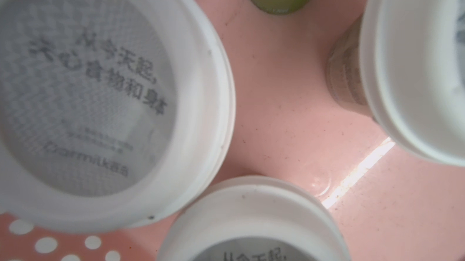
- How far must I translate sideways so my jaws align with the pink basket near (279, 101)? Reply in plain English.
- Centering the tool tip on the pink basket near (279, 101) calls for a sideways translation of 2.6 cm to the right.
- how far ahead along the gripper direction is the pink basket near (279, 101)
Reply in plain English.
- The approach-axis offset between the TCP and the pink basket near (279, 101) is 5.9 cm.
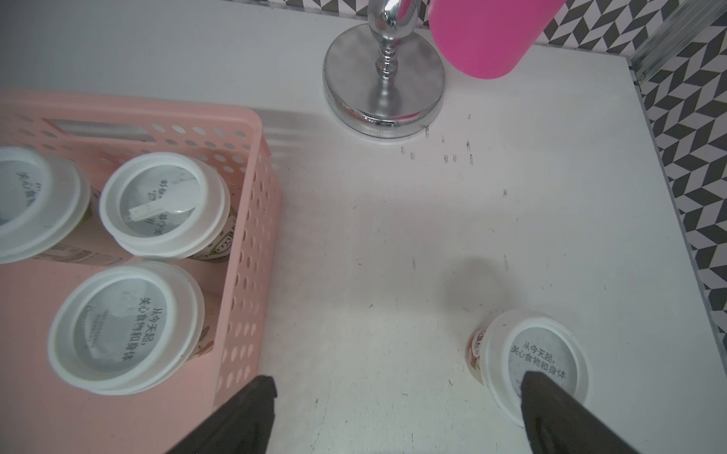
- How far must I translate sideways so my jaws align with the cup? Reply in plain English.
- Centering the tool tip on the cup calls for a sideways translation of 10.5 cm to the right.
- how far ahead along the gripper direction is the cup
Reply in plain English.
- The approach-axis offset between the TCP and the cup is 6.6 cm.
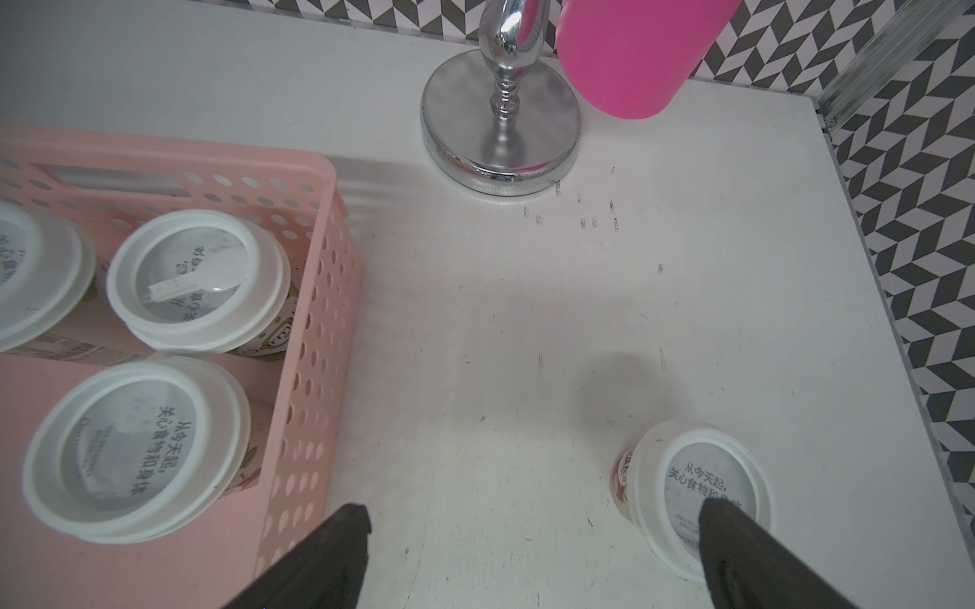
- How far must I translate sideways so my jaws align with the chrome stand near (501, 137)? Reply in plain English.
- Centering the tool tip on the chrome stand calls for a sideways translation of 1.2 cm to the left.
- how far ahead along the gripper direction is the yogurt cup
Reply in plain English.
- The approach-axis offset between the TCP and the yogurt cup is 6.3 cm.
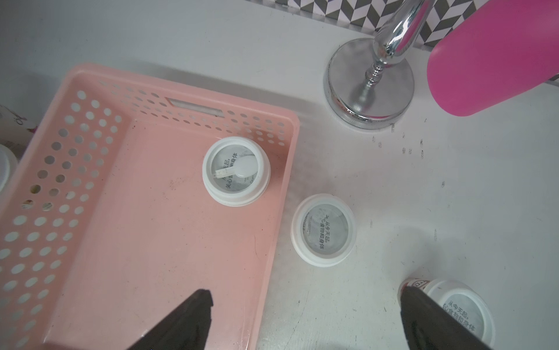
- How far must I translate sideways so my jaws align with the chrome rack stand near (369, 81)? Reply in plain English.
- Centering the tool tip on the chrome rack stand near (369, 81) calls for a sideways translation of 11.8 cm to the right.
- how far ahead along the gripper direction is the cup near (323, 231)
Reply in plain English.
- The approach-axis offset between the TCP and the cup near (323, 231) is 10.3 cm.
